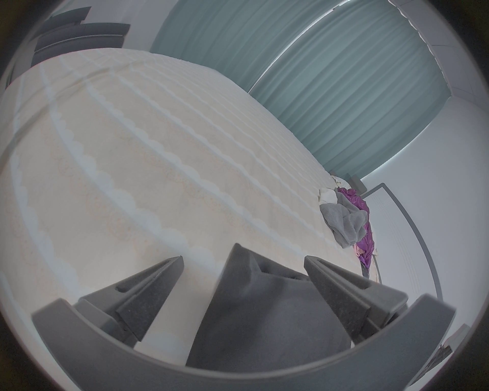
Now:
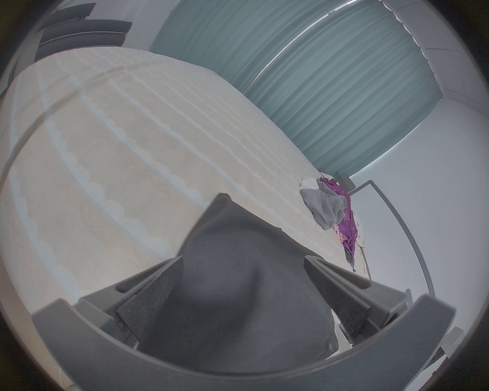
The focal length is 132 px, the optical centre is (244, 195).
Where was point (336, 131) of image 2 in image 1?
[347, 132]
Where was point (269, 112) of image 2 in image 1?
[277, 112]
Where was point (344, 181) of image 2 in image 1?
[355, 184]
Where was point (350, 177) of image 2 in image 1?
[361, 179]
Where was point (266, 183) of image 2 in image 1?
[287, 207]
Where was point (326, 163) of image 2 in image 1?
[337, 165]
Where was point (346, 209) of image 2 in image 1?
[365, 223]
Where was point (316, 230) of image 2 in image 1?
[337, 253]
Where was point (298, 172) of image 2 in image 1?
[314, 182]
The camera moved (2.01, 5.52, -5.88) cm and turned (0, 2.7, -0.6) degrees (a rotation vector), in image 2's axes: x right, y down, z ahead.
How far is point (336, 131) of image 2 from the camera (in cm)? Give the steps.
Same point in image 1: (347, 132)
Lens distortion: too large to triangulate
Estimated depth ≈ 123.2 cm
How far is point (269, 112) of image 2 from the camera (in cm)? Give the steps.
Same point in image 1: (277, 112)
Lens distortion: too large to triangulate
Estimated depth ≈ 131.0 cm
